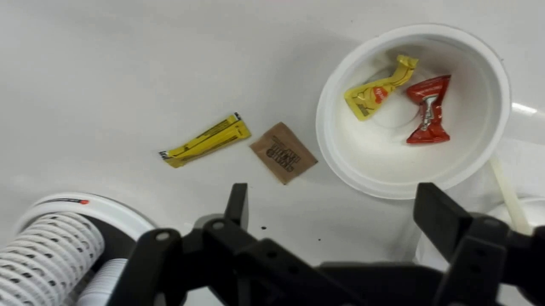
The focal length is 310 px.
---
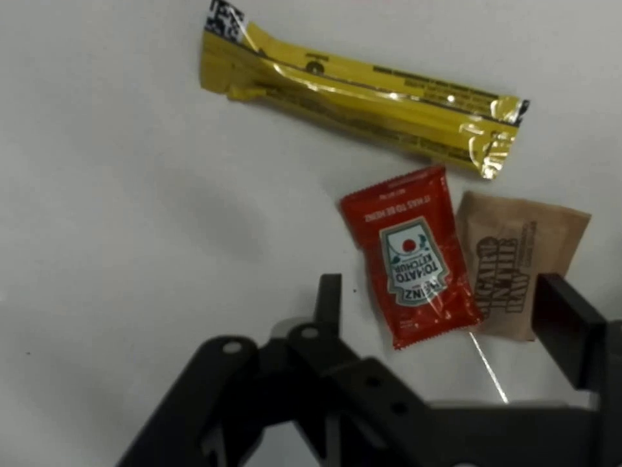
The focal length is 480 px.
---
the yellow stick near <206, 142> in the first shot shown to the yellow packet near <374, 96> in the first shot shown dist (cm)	18.2
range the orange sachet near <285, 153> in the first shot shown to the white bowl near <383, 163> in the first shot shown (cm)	10.3
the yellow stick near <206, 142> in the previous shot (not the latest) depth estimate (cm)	34.6
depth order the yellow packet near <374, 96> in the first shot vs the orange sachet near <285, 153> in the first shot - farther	orange sachet
